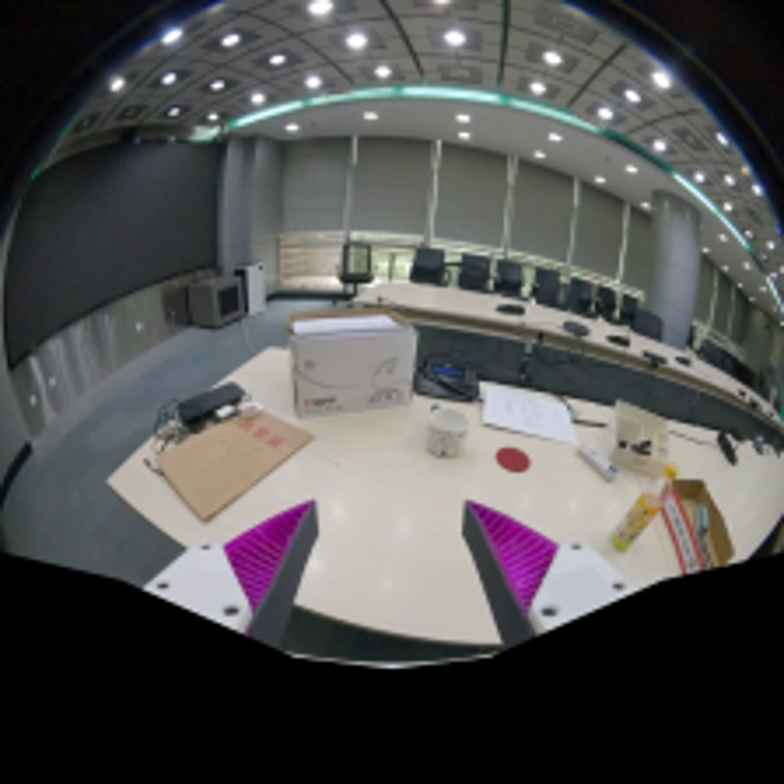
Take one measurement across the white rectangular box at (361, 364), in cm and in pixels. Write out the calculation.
Actual size ≈ 31.3 cm
Edges: (292, 364), (414, 364)
Size in pixels = 414 − 292 = 122 px
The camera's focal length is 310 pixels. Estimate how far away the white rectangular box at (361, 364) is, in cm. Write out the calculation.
Distance from the camera = focal length × actual size ÷ size in pixels = 310 × 31.3 ÷ 122 = 79.5 cm
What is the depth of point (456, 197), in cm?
442.4
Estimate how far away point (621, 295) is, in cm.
491.1
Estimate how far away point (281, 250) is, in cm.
489.2
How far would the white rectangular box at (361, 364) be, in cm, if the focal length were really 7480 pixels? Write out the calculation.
Distance from the camera = focal length × actual size ÷ size in pixels = 7480 × 31.3 ÷ 122 = 1919.0 cm
